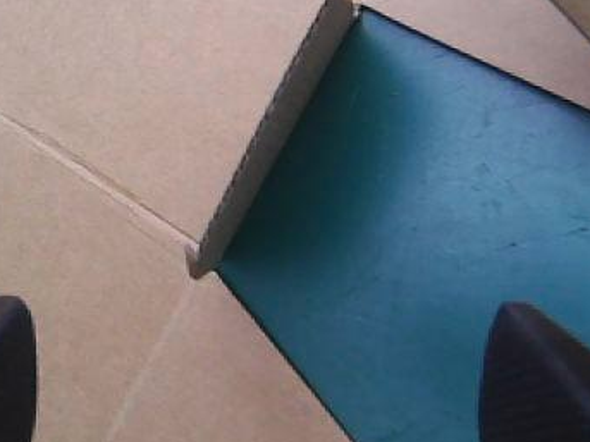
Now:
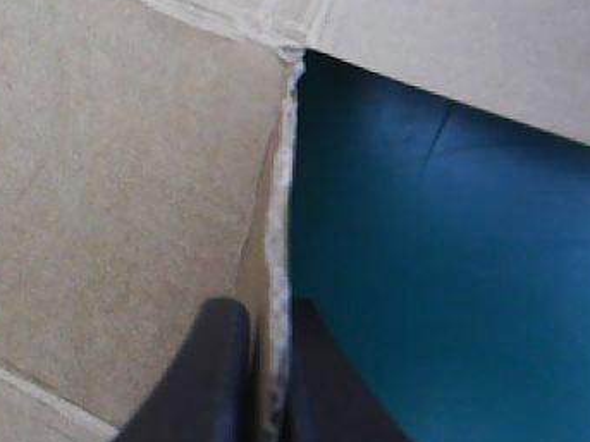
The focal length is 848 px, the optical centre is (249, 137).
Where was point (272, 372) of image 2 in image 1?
on the gripper
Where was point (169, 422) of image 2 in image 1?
on the gripper
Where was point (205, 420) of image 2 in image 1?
on the gripper
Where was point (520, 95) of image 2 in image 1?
out of view
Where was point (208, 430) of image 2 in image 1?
on the gripper
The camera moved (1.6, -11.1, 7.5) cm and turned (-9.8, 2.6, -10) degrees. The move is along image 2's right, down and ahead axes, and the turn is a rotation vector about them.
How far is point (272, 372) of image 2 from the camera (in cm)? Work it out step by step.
Match in image 1: it moves with the camera, so can't triangulate
Depth ≈ 10.2 cm
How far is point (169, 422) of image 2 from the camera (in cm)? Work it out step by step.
Match in image 1: it moves with the camera, so can't triangulate
Depth ≈ 8.5 cm
